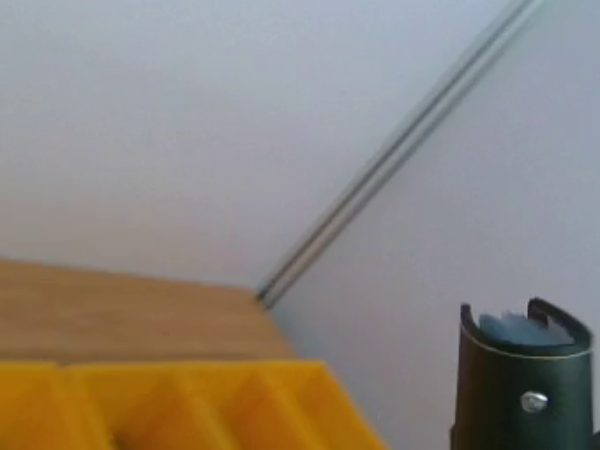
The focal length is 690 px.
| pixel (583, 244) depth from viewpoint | 80.4 cm |
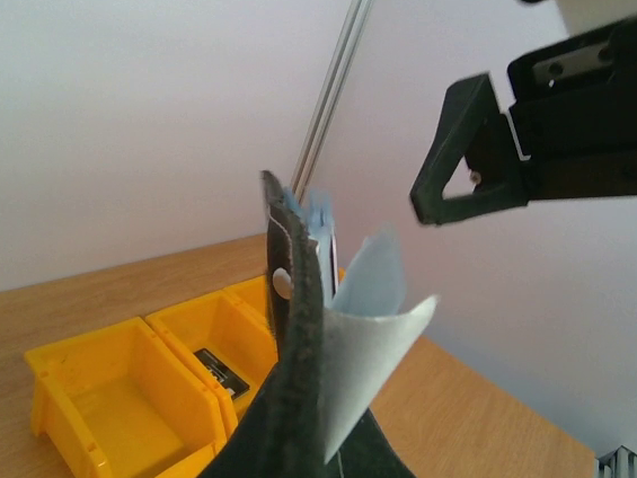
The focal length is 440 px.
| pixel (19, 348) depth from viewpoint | 49.2 cm |
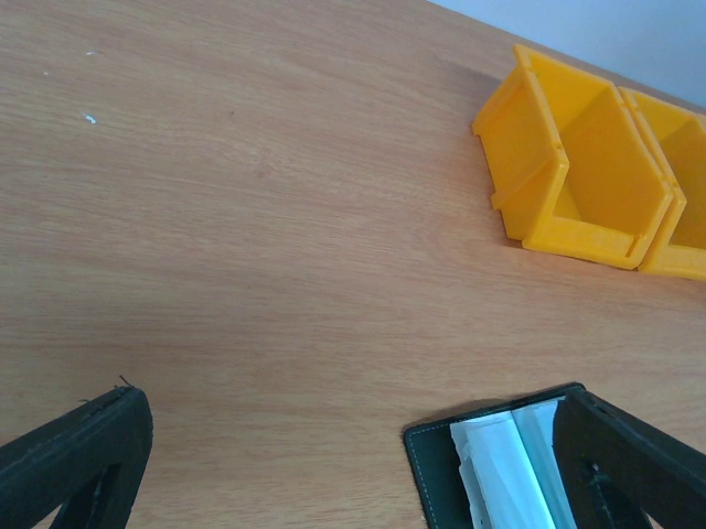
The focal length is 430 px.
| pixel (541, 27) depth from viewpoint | 57.1 cm |
